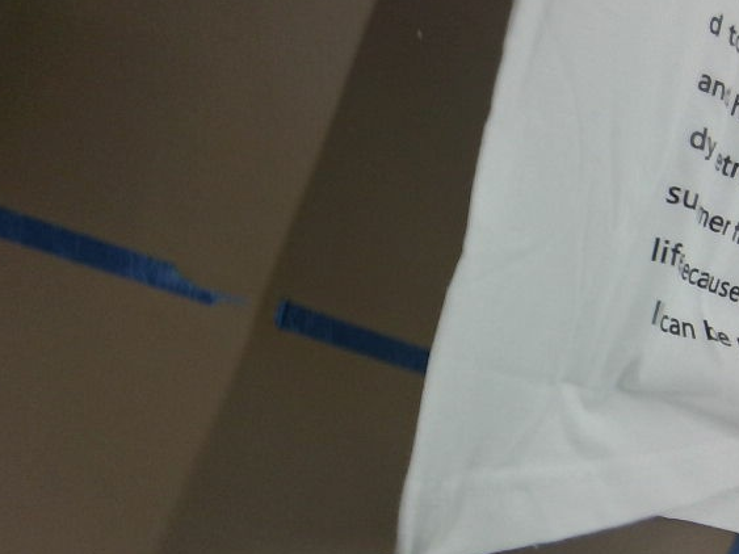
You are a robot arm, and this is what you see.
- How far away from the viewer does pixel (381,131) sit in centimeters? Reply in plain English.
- Looking through the camera, pixel (381,131) is about 22.4cm away.
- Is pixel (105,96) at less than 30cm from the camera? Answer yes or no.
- yes
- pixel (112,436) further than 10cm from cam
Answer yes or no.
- yes
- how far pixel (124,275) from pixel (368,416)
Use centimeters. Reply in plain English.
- Straight-line distance, pixel (124,275) to pixel (368,416): 10.6cm.
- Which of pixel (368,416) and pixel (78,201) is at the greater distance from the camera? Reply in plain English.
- When pixel (368,416) and pixel (78,201) are compared by camera distance, the farther is pixel (368,416).
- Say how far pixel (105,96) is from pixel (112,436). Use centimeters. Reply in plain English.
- A straight line from pixel (105,96) to pixel (112,436) would be 11.9cm long.
